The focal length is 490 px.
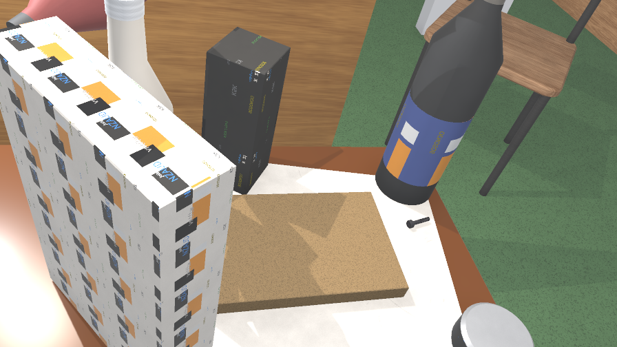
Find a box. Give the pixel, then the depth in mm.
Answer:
(244, 101), 559 mm

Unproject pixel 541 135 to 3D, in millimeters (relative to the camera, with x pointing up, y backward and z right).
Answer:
(163, -2085, 992)

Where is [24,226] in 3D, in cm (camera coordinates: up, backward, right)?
(-6.1, -56.3, -32.6)

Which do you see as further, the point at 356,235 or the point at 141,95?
the point at 356,235

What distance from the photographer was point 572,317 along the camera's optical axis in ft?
4.676

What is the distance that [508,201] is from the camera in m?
1.736

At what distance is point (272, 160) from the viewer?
0.724 m

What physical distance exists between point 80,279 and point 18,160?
117 millimetres

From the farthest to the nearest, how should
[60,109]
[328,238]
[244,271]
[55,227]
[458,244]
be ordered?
[458,244], [328,238], [244,271], [55,227], [60,109]

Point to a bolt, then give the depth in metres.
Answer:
(413, 223), 0.670 metres

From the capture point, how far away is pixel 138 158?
0.894 ft

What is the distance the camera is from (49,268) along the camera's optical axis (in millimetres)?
501

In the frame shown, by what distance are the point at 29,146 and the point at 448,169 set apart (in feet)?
5.271

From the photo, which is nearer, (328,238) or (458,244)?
(328,238)

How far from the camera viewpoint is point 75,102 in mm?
294

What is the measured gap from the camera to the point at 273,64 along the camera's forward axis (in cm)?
54.3

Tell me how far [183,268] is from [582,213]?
5.950 feet

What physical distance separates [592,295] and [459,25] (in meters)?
1.297

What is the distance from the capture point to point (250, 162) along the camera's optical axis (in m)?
0.616
